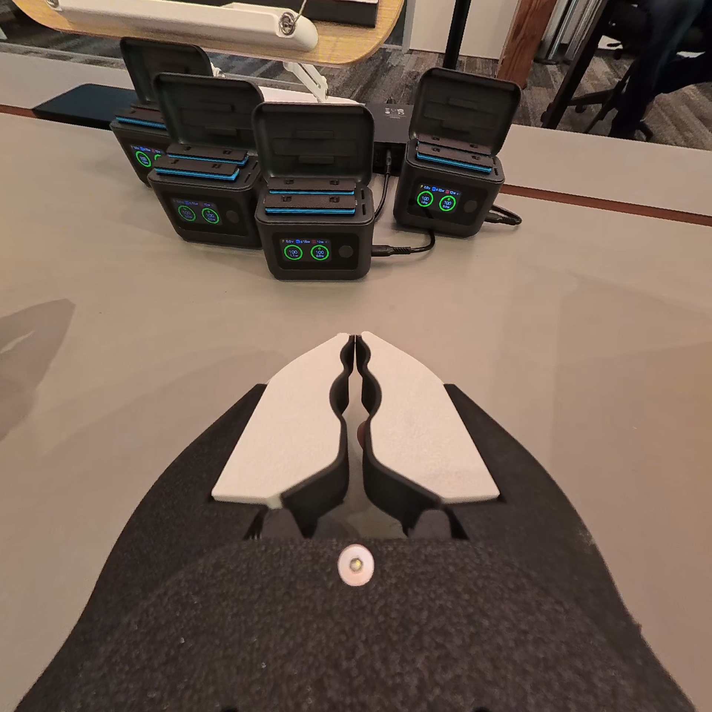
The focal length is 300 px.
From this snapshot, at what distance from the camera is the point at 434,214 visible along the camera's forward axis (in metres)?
0.243

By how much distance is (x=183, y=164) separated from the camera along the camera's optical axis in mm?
205

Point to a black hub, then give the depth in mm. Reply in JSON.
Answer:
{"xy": [389, 123], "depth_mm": 320}

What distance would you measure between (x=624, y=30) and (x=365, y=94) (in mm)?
1498

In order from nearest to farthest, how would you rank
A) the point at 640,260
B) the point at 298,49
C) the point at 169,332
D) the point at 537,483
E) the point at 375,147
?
the point at 537,483
the point at 169,332
the point at 298,49
the point at 640,260
the point at 375,147

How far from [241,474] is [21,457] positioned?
169 millimetres

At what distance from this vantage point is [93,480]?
14.8 centimetres

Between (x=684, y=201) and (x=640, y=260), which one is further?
(x=684, y=201)

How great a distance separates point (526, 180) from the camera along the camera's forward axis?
317mm

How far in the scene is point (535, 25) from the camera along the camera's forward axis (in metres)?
1.690

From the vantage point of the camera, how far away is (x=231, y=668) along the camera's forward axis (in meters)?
0.039

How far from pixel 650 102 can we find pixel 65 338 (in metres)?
2.645

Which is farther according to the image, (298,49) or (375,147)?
(375,147)

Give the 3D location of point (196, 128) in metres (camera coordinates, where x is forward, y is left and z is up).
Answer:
(0.224, 0.119, 0.170)

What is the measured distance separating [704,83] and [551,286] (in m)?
4.499

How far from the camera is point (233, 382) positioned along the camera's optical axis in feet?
0.589

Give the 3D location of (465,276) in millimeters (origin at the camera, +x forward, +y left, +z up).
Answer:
(235, -86, 62)

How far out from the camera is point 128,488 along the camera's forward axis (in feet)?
0.480
